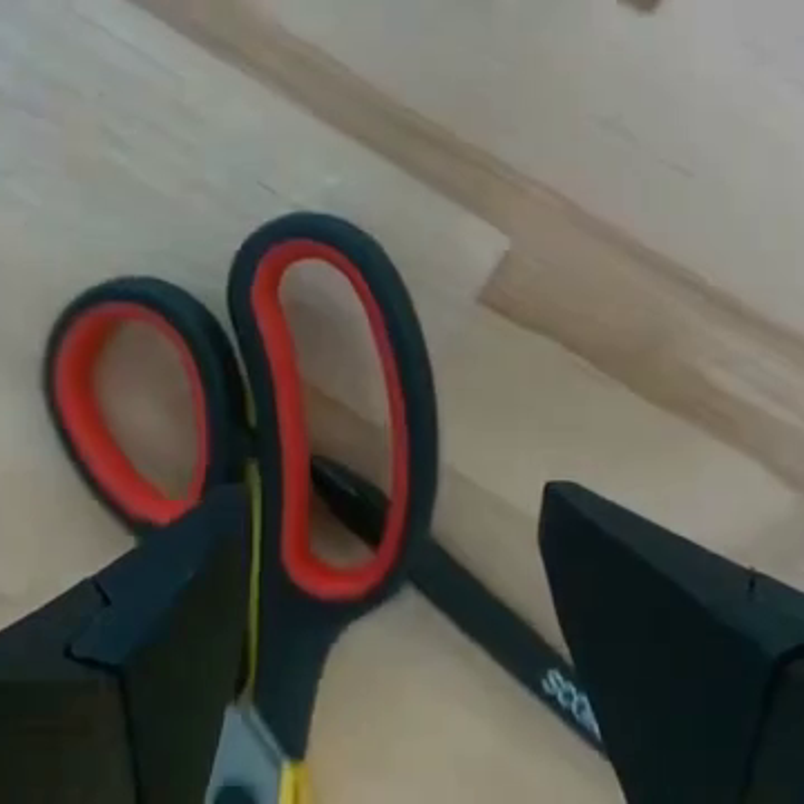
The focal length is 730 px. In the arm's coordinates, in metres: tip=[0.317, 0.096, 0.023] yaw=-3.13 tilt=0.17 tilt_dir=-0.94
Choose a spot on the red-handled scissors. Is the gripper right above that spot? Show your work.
Red-handled scissors: pixel (280, 425)
Where the gripper would land: (416, 496)
Offset right in the image ≈ -0.023 m
Offset up in the image ≈ 0.011 m
Image right, in the arm's axes = (cos(yaw), sin(yaw)) = (cos(-3.13), sin(-3.13)) = (-1.000, -0.012)
Image up, in the arm's axes = (-sin(yaw), cos(yaw)) = (0.012, -1.000)
Move = offset right · image right + offset up · image up = -0.023 · (-1.000, -0.012) + 0.011 · (0.012, -1.000) = (0.023, -0.011) m
Goal = tip + move = (0.317, 0.096) + (0.023, -0.011) = (0.340, 0.085) m
Length of the move = √(0.023² + (-0.011)²) = 0.025 m
Lined up (within 0.02 m)? 0.025 ≥ 0.02, so no
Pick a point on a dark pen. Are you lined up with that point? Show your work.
Dark pen: pixel (483, 637)
Where the gripper would land: (416, 496)
Offset right in the image ≈ 0.013 m
Offset up in the image ≈ -0.030 m
Image right, in the arm's axes = (cos(yaw), sin(yaw)) = (cos(-3.13), sin(-3.13)) = (-1.000, -0.012)
Image up, in the arm's axes = (-sin(yaw), cos(yaw)) = (0.012, -1.000)
Move = offset right · image right + offset up · image up = 0.013 · (-1.000, -0.012) + (-0.030) · (0.012, -1.000) = (-0.013, 0.030) m
Goal = tip + move = (0.317, 0.096) + (-0.013, 0.030) = (0.304, 0.126) m
Length of the move = √((-0.013)² + 0.030²) = 0.033 m
Lined up (within 0.02 m)? 0.033 ≥ 0.02, so no
